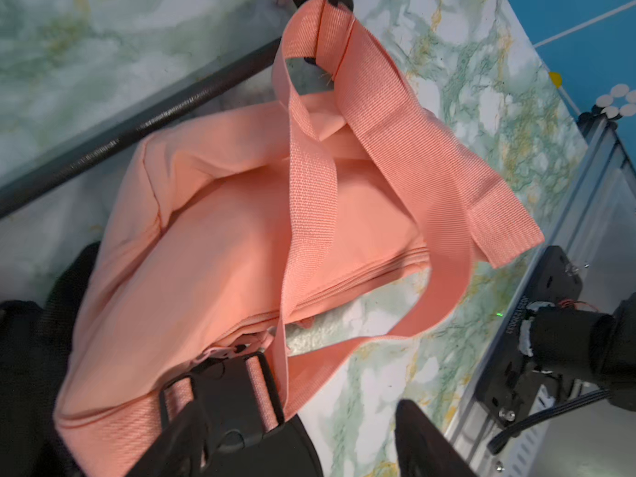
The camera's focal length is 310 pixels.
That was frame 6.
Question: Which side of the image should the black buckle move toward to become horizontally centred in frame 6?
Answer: Right

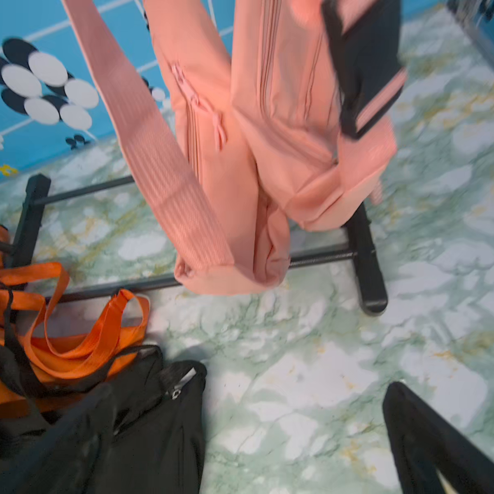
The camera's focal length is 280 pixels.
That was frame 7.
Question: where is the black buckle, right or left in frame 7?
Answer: Right

